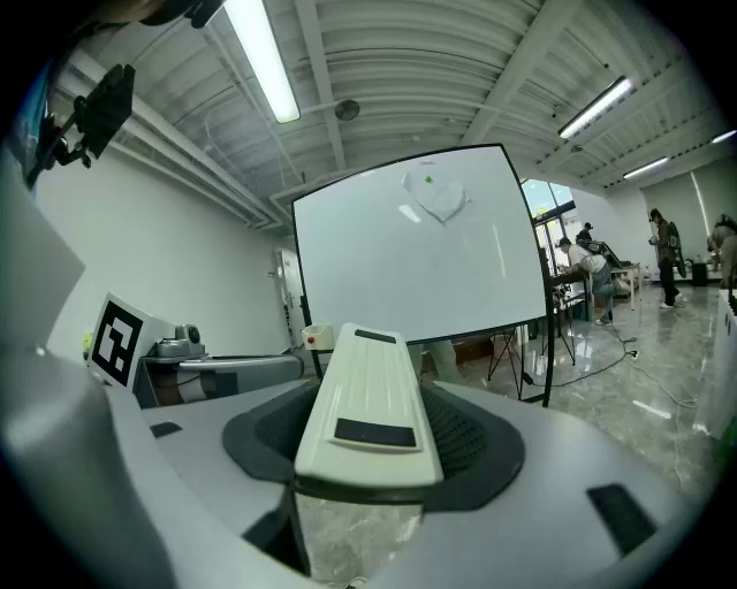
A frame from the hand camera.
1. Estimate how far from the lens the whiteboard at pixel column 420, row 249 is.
0.754 meters
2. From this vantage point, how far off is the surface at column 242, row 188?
1.638 meters
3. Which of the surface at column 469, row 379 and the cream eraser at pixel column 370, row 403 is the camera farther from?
the surface at column 469, row 379
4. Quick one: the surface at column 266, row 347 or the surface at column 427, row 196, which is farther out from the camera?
the surface at column 266, row 347
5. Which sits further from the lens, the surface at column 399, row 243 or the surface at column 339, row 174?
the surface at column 339, row 174
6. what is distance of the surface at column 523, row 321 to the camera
0.644 meters
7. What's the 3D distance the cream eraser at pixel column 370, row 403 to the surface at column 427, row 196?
0.868 meters
